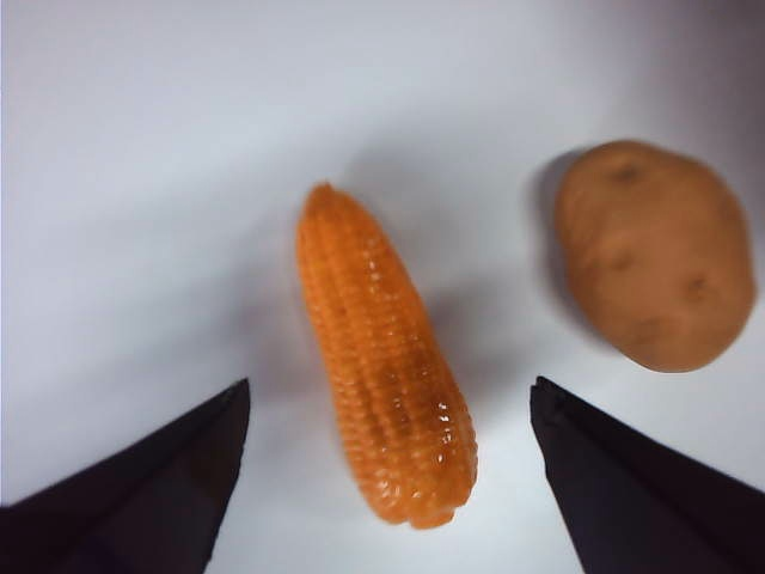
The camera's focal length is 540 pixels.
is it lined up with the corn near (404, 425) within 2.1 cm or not No
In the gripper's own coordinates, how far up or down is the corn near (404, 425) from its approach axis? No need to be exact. Go 4 cm down.
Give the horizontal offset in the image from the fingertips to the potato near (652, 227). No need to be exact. I'd say 9 cm right.
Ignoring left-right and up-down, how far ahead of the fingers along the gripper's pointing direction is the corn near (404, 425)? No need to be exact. It's 4 cm.
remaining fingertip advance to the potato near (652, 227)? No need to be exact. The potato near (652, 227) is 7 cm ahead.
